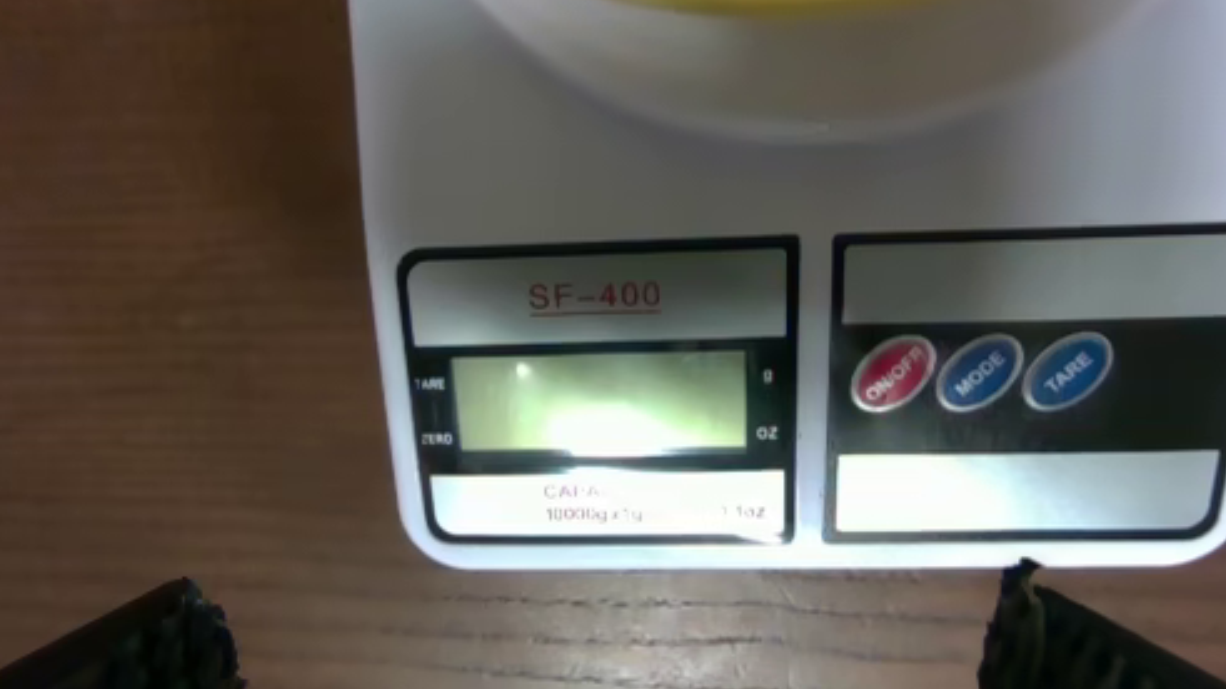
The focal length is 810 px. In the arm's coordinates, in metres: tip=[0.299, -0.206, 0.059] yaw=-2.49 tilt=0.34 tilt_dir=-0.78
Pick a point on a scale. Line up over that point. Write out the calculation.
Scale: pixel (892, 350)
Where the gripper would land: (618, 502)
Error right in the image ≈ 0.047 m
Error up in the image ≈ 0.030 m
Image right, in the arm's axes = (cos(yaw), sin(yaw)) = (cos(-2.49), sin(-2.49)) = (-0.795, -0.606)
Image up, in the arm's axes = (-sin(yaw), cos(yaw)) = (0.606, -0.795)
Move = error right × image right + error up × image up = 0.047 × (-0.795, -0.606) + 0.030 × (0.606, -0.795) = (-0.019, -0.052) m
Target = tip + move = (0.299, -0.206) + (-0.019, -0.052) = (0.280, -0.258) m
Distance to move = √((-0.019)² + (-0.052)²) = 0.055 m
Lined up before moving (within 0.02 m)? 0.055 ≥ 0.02, so no
